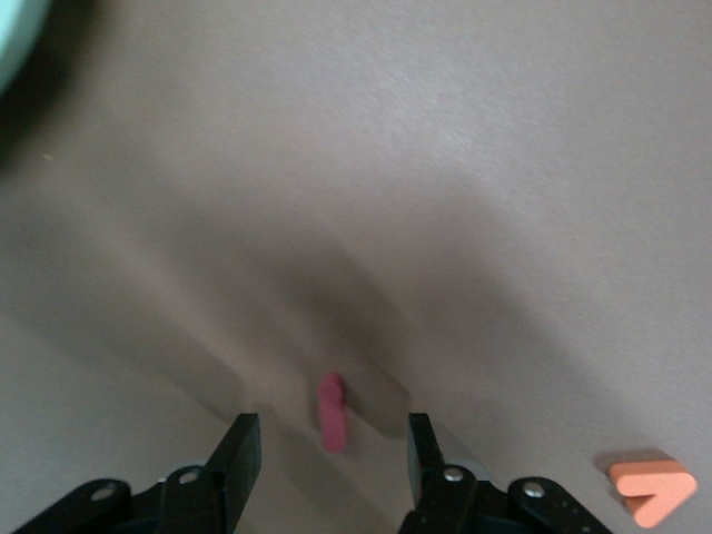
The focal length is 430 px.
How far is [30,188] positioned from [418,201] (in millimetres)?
139

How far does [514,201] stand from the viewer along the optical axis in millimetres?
141

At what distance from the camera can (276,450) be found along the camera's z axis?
168mm

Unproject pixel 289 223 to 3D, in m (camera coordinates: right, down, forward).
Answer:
(-0.024, -0.017, 0.149)

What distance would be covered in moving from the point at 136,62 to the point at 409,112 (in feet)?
0.303

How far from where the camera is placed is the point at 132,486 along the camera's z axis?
178 mm

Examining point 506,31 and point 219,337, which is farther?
point 219,337

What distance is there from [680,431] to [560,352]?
52 mm

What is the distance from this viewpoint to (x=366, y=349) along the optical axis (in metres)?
0.156

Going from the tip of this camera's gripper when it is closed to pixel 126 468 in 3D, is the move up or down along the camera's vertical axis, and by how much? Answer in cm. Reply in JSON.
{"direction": "down", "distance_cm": 1.9}

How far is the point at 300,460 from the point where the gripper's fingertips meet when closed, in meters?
0.018

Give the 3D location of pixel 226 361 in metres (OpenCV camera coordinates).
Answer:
(-0.050, 0.034, 0.162)

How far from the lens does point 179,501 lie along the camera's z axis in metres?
0.103

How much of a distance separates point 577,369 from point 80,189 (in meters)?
0.188

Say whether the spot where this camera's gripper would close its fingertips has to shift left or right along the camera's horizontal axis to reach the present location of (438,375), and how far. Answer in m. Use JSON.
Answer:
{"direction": "right", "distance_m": 0.039}

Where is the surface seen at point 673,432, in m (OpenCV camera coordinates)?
(0.112, 0.057, 0.152)

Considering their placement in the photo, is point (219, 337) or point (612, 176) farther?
point (219, 337)

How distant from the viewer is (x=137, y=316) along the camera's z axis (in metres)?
0.162

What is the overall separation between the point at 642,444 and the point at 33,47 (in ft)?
0.826

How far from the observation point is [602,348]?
148 mm

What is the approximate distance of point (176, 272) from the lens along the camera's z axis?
0.514 feet

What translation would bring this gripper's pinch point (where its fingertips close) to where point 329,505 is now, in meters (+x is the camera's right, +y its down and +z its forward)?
(-0.002, 0.031, 0.007)

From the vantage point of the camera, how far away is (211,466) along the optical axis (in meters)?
0.121

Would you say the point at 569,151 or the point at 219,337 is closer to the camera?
the point at 569,151
